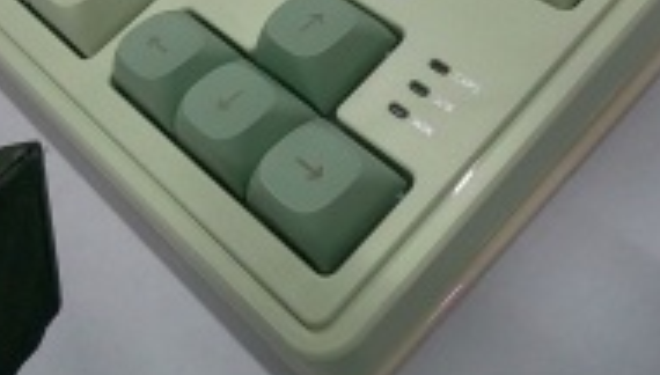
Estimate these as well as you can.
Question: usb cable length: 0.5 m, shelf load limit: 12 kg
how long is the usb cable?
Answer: 0.5 m

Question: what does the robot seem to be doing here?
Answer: it seems to be looking at or moving in close to the corner of a keyboard, maybe to press a key.

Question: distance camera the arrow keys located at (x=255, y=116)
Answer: ~4.6 inches

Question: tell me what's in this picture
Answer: a close-up of the corner of a pale green keyboard with darker green arrow keys and three small indicator slots, on a light surface with a dark object at the left edge.

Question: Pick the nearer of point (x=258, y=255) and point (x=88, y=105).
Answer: point (x=258, y=255)

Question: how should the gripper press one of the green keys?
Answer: come straight down on the middle of the key with a light push, keeping clear of the ones next to it.

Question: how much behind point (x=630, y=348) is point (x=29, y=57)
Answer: ~0.9 inches

